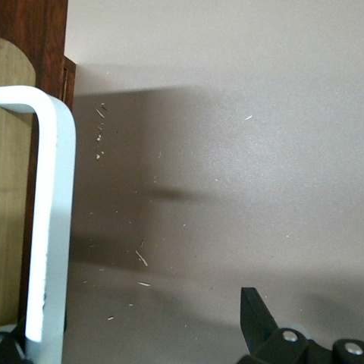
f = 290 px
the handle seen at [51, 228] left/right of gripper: left
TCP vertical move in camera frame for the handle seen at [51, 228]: up
